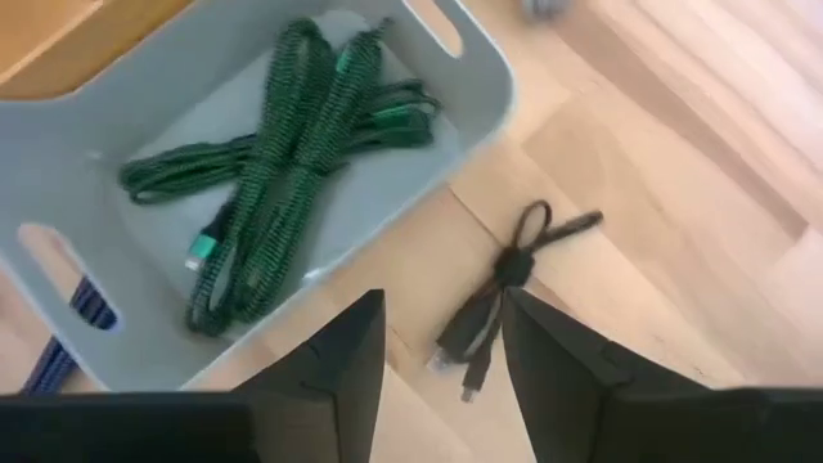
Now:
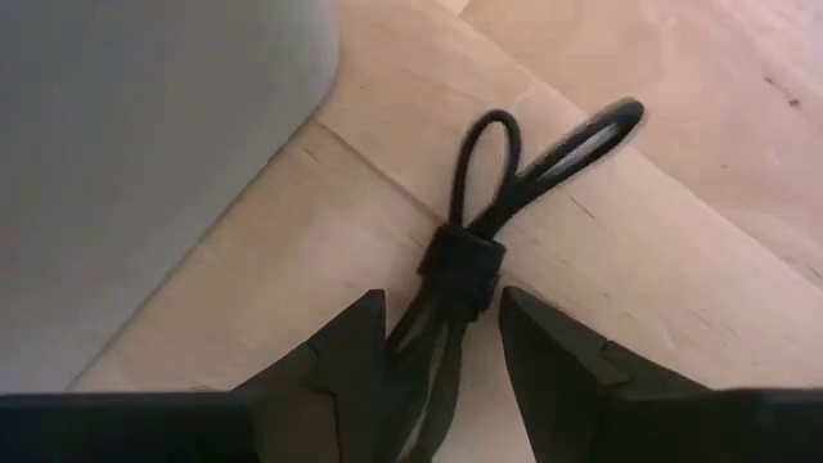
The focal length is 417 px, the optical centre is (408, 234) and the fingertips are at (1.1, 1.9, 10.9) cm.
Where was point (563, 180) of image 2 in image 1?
[565, 236]
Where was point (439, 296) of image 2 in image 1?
[502, 277]
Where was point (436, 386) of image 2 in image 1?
[495, 321]
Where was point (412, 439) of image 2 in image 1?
[478, 340]
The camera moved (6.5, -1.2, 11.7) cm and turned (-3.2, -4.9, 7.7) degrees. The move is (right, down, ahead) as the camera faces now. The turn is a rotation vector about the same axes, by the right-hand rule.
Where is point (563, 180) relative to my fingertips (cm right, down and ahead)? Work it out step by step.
In image 1: (565, 236)
Lens distortion: too large to triangulate
Depth ~ 10.7 cm
Right of the camera = (x - centre x) * depth / focal length = (563 - 408) * 10.7 / 417 = 4.0 cm
Down from the camera = (y - centre y) * depth / focal length = (180 - 234) * 10.7 / 417 = -1.4 cm
Offset = (right, down, depth) - fingertips = (4.0, -1.4, 10.7) - (1.1, 1.9, 10.9) = (2.9, -3.3, -0.2) cm
Between the fingers? no
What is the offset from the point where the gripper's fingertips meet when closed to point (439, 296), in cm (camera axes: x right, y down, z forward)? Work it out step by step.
In image 1: (502, 277)
Lens distortion: small
With the camera's turn undone = (502, 277) rotated by (3.2, 4.9, -7.7) degrees = (543, 239)
Shift in x = 543 - 439 = 104 px
Pixels from centre = 543 - 408 = 135 px
Depth = (focal length * move right - pixels from centre * move ahead) / shift = (417 * 6.5 - 135 * 11.7) / 104 = (2710.5 - 1579.5) / 104 = 1131 / 104 = 10.9 cm
Right of the camera = (x - centre x) * depth / focal length = (439 - 408) * 10.9 / 417 = 0.8 cm
Down from the camera = (y - centre y) * depth / focal length = (296 - 234) * 10.9 / 417 = 1.6 cm
Offset = (right, down, depth) - fingertips = (0.8, 1.6, 10.9) - (1.1, 1.9, 10.9) = (-0.3, -0.3, 0.0) cm
Between the fingers? yes
